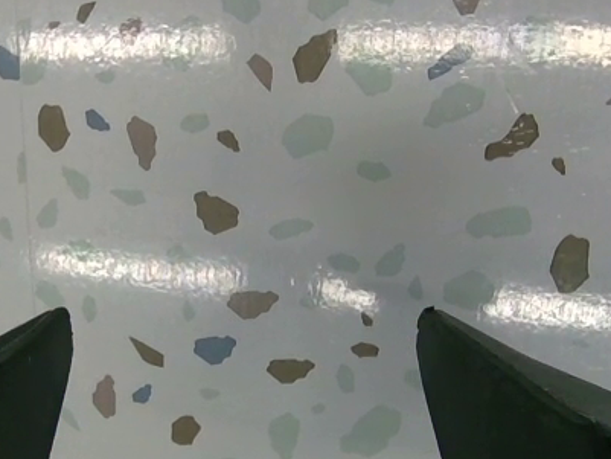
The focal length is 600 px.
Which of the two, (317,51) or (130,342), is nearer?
(317,51)

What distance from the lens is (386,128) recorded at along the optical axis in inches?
8.49

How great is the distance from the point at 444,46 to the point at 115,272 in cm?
15.4

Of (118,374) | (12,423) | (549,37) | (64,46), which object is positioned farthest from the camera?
(118,374)

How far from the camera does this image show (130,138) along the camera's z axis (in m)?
0.234

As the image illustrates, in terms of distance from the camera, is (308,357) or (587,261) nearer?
(587,261)

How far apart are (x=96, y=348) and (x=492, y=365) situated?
195 millimetres

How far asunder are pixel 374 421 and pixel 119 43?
0.177 m

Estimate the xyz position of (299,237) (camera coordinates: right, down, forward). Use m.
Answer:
(-0.003, 0.003, 0.228)

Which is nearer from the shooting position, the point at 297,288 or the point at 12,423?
the point at 12,423

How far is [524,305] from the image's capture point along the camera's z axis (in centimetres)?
21.8

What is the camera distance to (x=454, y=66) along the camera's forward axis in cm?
20.8

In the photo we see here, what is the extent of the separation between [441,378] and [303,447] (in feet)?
0.418

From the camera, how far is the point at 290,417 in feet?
0.796

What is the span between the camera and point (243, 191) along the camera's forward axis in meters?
0.229

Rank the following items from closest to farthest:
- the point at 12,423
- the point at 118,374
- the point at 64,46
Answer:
the point at 12,423, the point at 64,46, the point at 118,374

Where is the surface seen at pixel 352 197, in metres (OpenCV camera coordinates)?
(0.017, -0.011, 0.222)

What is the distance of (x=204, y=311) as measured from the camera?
0.793ft

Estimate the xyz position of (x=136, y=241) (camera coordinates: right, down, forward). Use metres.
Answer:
(-0.070, 0.005, 0.241)

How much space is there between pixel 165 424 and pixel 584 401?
203 millimetres

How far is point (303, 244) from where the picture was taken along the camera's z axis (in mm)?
229

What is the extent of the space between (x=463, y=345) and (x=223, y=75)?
143 millimetres

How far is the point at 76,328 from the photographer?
255 millimetres
